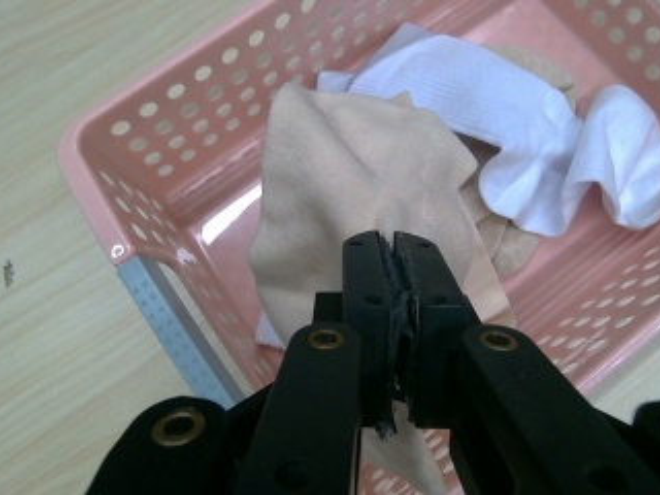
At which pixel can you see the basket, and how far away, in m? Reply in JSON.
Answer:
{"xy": [159, 133], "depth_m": 0.223}

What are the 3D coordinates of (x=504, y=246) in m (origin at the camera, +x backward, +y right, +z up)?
(-0.239, 0.095, 0.001)

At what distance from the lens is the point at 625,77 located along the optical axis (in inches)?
10.28

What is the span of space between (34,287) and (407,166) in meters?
0.235

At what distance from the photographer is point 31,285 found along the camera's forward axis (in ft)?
0.875

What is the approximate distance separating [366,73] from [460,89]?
0.186 ft

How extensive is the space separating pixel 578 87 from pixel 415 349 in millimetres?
259

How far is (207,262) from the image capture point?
257 mm

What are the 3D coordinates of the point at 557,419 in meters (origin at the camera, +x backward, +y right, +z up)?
(-0.055, 0.029, -0.022)

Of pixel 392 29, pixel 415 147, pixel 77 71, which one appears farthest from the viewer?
pixel 77 71

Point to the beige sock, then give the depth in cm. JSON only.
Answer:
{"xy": [366, 176], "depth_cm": 14.0}

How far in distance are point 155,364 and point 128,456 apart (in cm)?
21.6

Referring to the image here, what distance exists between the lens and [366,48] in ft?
0.883

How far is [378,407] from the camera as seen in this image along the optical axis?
0.084m

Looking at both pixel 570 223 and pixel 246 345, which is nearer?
pixel 246 345

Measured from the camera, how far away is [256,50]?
217 mm

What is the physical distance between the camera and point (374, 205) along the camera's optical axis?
0.443 ft

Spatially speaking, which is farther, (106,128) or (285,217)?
(106,128)

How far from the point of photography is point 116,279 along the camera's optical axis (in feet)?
0.868
